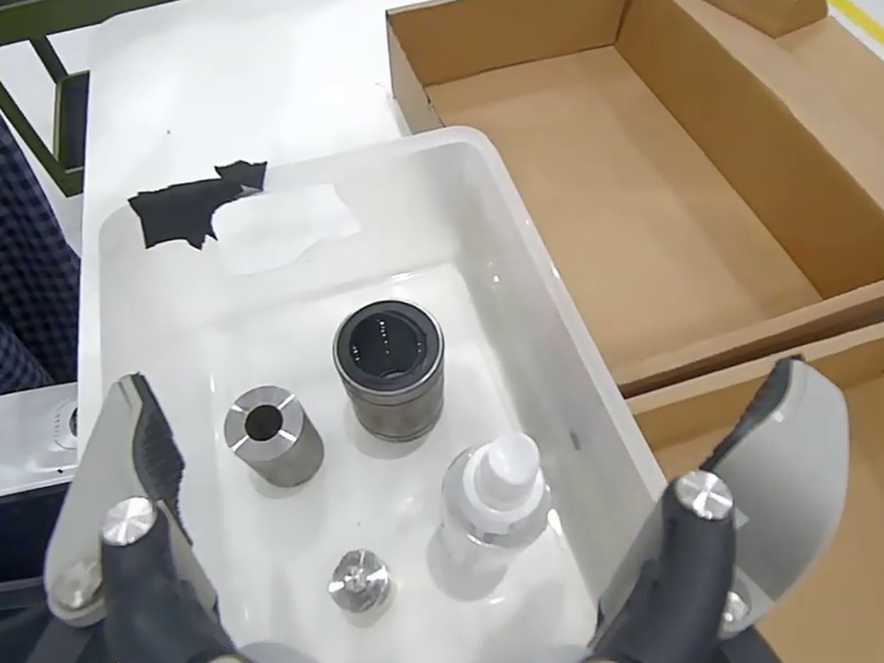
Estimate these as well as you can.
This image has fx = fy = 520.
How wide is the small steel knob, so I know how far to open the claw? (Unit: mm) A rough figure will do.
26 millimetres
Can you tell me which is farther away, the small white-capped bottle or the small steel knob?
[A] the small white-capped bottle [B] the small steel knob
[B]
distance camera the bore
[A] 159 millimetres [B] 258 millimetres
[B]
Tell me how far it is between the small steel knob near column 356, row 584 and the small white-capped bottle near column 494, row 498.
[A] 93 millimetres [B] 38 millimetres [C] 59 millimetres
[A]
